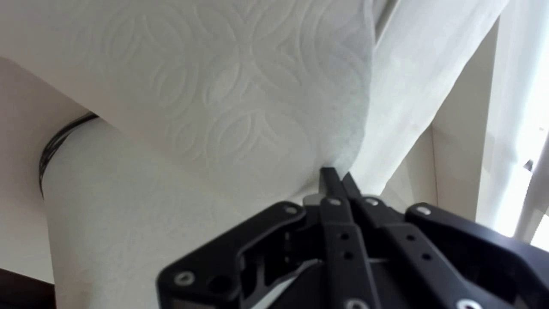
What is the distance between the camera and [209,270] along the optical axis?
88 millimetres

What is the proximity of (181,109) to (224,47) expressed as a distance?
36 mm

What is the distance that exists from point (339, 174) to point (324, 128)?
2.5 cm

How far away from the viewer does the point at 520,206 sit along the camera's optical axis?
2.108 feet

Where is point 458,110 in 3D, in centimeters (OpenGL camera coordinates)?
(26.8, 6.8, -46.6)

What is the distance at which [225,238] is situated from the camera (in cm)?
10.2

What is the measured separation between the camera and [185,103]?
0.150 meters

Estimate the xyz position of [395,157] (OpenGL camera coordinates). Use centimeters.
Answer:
(8.3, -0.1, -22.1)

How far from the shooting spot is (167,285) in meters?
0.081

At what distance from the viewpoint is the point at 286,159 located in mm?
164

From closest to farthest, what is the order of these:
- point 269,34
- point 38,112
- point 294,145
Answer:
point 269,34 < point 294,145 < point 38,112

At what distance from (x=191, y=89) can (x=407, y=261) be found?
4.51 inches

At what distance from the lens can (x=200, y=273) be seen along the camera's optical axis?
0.285ft

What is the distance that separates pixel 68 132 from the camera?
30.3 cm

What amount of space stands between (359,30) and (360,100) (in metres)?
0.031

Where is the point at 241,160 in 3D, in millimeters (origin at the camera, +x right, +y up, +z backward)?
(-19, -2, -164)

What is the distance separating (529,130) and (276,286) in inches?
20.88

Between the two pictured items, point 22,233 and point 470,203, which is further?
point 470,203

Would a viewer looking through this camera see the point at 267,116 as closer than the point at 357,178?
Yes

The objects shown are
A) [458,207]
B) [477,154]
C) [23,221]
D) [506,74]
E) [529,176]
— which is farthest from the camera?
[458,207]

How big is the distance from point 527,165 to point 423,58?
51.6 cm

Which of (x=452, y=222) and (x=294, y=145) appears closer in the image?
(x=452, y=222)

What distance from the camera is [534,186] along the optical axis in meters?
0.560
